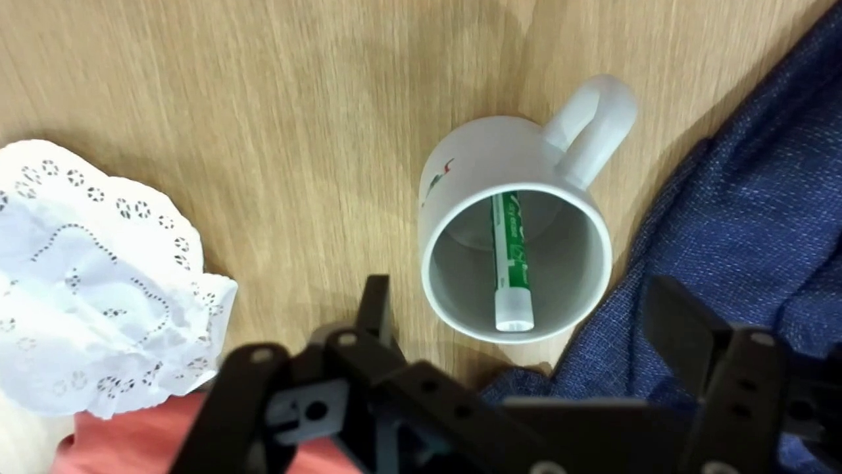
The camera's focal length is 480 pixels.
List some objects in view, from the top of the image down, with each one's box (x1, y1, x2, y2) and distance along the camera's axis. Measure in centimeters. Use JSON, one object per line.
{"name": "dark blue cloth", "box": [483, 3, 842, 407], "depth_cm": 29.8}
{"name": "white mug", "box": [418, 75, 637, 344], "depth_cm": 21.1}
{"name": "white lace doily", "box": [0, 140, 237, 418], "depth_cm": 33.6}
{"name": "green and white marker", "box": [491, 192, 534, 332], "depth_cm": 21.2}
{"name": "red cloth", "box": [50, 394, 359, 474], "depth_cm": 36.8}

